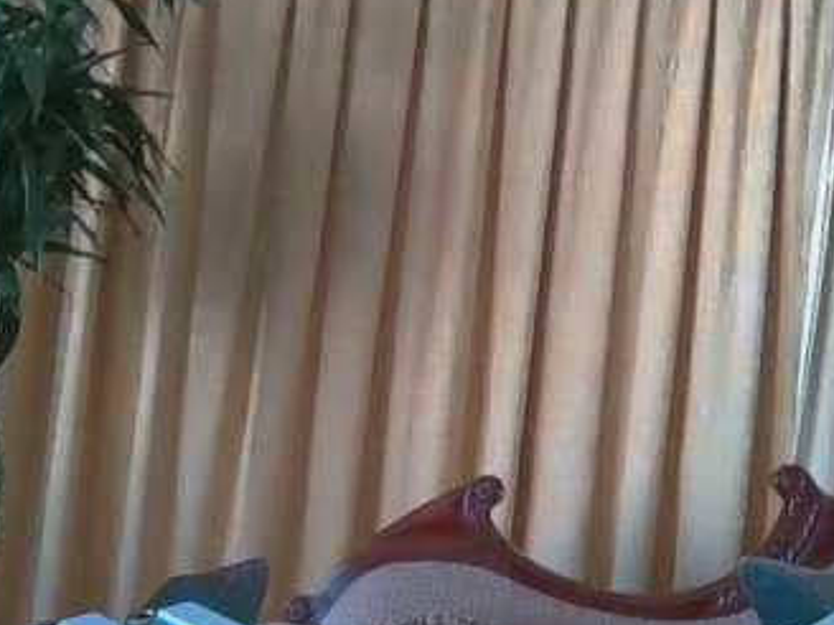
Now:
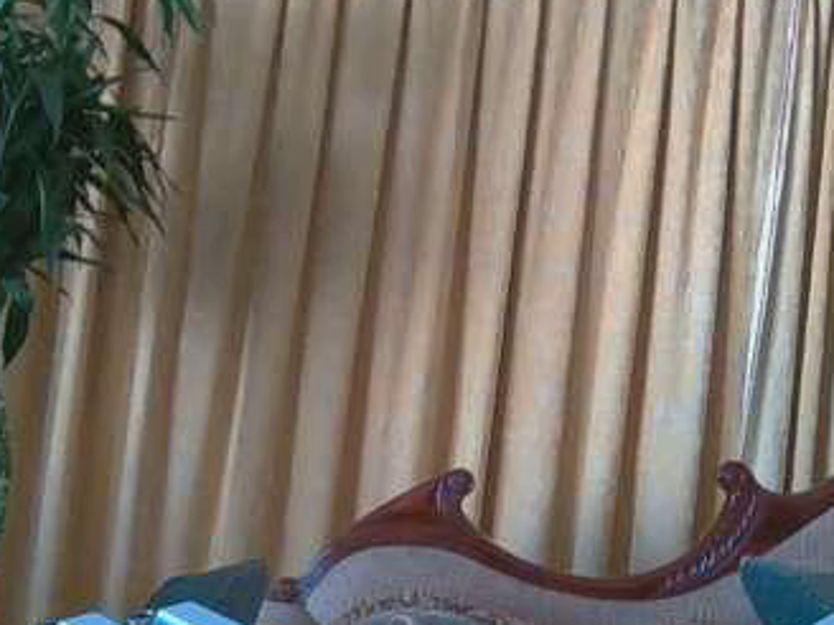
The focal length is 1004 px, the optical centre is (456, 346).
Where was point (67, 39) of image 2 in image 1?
[55, 10]
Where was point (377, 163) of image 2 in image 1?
[396, 146]
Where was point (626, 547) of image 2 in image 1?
[671, 560]
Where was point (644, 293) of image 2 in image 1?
[687, 281]
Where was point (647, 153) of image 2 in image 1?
[688, 130]
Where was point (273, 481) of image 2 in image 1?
[289, 488]
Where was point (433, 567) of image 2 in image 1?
[459, 585]
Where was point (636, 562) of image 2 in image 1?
[682, 577]
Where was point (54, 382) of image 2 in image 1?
[56, 384]
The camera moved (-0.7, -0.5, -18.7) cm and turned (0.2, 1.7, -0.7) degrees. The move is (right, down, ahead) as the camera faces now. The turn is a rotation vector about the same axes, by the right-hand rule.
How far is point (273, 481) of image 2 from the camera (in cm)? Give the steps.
Match in image 1: (289, 488)
Lens distortion: small
Without the rotation = (289, 488) rotated by (-0.2, -1.7, 0.7) degrees = (256, 490)
Shift in x = 256 - 273 = -17 px
Pixels from centre = 256 - 456 = -200 px
Depth = (focal length * move right - pixels from centre * move ahead) / shift = (1004 * (-0.7) - (-200) * (-18.7)) / (-17) = (-702.8 - 3740) / (-17) = -4442.8 / (-17) = 261.3 cm
